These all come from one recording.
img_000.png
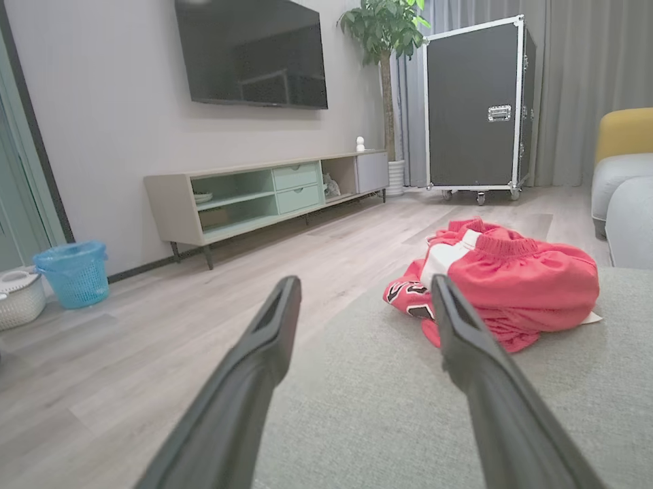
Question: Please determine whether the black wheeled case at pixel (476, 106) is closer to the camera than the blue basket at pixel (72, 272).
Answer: No.

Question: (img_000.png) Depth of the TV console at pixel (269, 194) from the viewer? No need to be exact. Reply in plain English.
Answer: 7 feet from the camera.

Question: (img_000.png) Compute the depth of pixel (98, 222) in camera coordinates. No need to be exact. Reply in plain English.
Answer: Close to 6 feet.

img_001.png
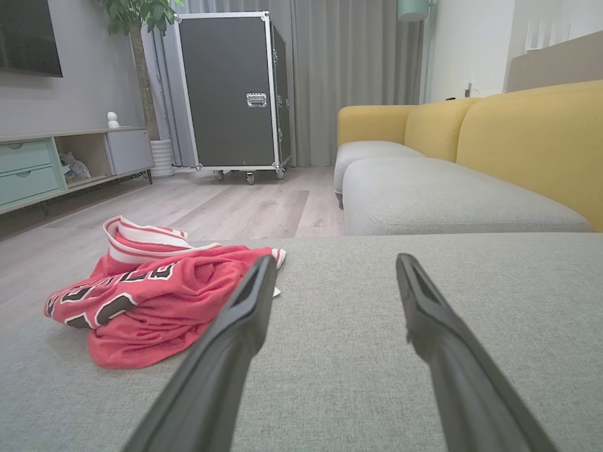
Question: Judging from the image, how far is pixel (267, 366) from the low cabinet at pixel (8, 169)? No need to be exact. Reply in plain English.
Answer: Approximately 7 feet.

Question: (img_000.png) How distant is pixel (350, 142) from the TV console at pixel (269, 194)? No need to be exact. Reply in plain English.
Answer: roughly 5 feet

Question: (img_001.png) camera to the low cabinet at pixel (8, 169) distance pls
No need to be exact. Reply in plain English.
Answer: It's 6 feet away.

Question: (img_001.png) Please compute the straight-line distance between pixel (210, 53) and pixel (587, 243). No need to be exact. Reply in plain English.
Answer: Looks like 9 feet.

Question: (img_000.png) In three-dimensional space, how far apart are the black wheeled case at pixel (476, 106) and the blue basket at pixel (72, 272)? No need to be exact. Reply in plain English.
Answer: It comes to 9 feet.

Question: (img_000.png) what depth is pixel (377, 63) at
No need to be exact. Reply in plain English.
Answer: 11 feet.

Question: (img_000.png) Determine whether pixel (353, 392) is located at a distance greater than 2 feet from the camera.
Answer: No.

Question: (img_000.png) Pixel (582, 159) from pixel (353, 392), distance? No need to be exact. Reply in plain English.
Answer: It's about 13 feet.

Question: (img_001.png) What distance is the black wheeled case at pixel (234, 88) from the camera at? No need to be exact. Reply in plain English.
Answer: Approximately 9 feet.

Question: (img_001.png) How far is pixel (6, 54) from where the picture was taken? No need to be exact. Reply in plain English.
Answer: Maybe 6 feet.

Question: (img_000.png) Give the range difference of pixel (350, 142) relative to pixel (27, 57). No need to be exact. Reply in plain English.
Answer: Pixel (350, 142) is farther by 6 feet.

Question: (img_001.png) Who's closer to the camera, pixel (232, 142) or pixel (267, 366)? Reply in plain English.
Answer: Pixel (267, 366), it seems.

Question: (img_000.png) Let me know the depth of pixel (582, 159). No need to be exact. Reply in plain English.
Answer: 10 feet from the camera.

